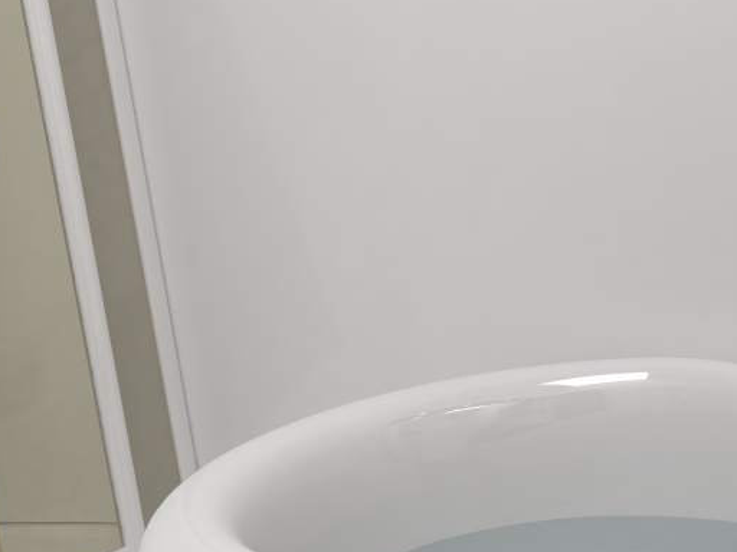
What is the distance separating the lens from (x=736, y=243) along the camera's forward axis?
1926mm

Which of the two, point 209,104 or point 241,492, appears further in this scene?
point 209,104

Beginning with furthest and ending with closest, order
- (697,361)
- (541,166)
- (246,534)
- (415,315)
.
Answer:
(415,315) > (541,166) > (697,361) > (246,534)

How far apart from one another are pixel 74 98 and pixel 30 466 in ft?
2.32

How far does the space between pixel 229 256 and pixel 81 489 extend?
54 centimetres

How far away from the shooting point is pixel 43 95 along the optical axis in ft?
7.91

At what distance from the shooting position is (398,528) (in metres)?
1.88

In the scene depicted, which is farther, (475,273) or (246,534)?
(475,273)

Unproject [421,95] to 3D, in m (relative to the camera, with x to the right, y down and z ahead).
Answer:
(0.09, -0.31, 2.21)

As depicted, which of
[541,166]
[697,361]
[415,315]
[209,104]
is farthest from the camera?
[209,104]

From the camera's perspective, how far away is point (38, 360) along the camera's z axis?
2396 millimetres

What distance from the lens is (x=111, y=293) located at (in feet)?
8.32

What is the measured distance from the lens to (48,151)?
2.42 meters

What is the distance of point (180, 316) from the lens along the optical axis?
106 inches

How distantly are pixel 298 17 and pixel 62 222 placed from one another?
0.59m

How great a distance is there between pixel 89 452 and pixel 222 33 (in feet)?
2.77

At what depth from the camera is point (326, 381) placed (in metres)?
2.47

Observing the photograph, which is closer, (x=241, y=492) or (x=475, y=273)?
(x=241, y=492)

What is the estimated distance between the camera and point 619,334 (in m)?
2.07

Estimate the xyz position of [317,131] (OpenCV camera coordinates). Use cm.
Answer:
(-9, -27, 237)

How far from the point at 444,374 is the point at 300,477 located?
593 mm

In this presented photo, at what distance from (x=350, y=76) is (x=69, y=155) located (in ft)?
1.86

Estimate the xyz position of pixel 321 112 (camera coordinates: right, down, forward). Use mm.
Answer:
(-86, -300, 2350)
